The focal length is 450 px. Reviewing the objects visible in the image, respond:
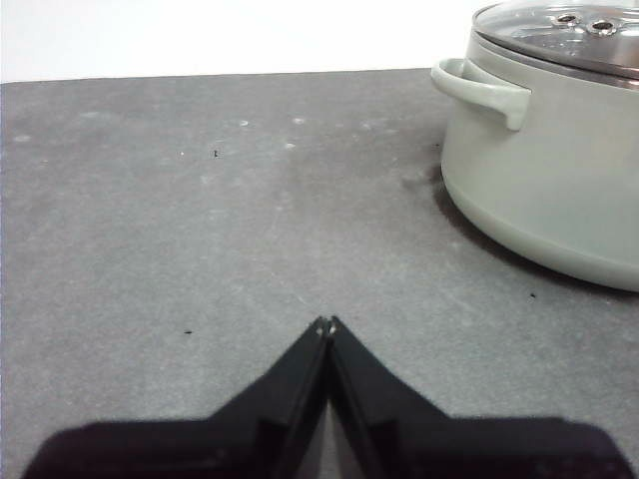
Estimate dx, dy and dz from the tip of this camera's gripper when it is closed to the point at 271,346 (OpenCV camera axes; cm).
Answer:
(-3.3, 3.6, 13.4)

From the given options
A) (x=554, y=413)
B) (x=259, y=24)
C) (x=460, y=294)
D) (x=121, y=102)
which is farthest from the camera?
(x=259, y=24)

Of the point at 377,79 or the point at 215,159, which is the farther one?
the point at 377,79

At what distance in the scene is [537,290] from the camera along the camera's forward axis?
0.31 metres

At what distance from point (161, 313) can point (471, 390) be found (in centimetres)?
19.1

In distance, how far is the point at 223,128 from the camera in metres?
0.54

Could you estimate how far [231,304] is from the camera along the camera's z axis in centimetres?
29.5

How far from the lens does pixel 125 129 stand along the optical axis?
0.54 metres

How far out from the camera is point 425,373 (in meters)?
0.25

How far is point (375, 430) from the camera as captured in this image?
6.7 centimetres

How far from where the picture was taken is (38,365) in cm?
25.5

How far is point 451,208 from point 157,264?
0.24 metres

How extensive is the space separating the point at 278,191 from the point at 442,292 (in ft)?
0.61

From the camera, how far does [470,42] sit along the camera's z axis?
32.0 centimetres

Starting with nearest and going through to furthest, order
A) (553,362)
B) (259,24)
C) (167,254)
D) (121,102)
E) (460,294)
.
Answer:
1. (553,362)
2. (460,294)
3. (167,254)
4. (121,102)
5. (259,24)

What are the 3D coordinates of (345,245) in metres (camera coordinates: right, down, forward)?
(0.014, 0.004, 0.348)

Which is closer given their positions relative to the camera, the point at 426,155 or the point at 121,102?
the point at 426,155

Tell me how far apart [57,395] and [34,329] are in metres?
0.06

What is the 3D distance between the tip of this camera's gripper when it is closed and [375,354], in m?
0.14

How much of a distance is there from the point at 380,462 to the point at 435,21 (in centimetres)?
77.0

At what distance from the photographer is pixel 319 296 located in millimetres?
303

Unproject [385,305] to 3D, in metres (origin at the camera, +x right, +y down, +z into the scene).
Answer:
(0.038, 0.043, 0.296)

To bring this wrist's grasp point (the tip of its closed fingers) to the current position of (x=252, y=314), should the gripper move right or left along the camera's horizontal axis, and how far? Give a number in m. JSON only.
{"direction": "left", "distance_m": 0.048}

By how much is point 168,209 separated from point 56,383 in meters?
0.18

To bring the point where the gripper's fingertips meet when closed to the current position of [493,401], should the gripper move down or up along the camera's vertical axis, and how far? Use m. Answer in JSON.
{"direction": "down", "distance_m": 0.058}

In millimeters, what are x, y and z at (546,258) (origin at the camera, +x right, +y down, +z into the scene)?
(144, 12, 298)

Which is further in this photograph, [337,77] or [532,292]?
[337,77]
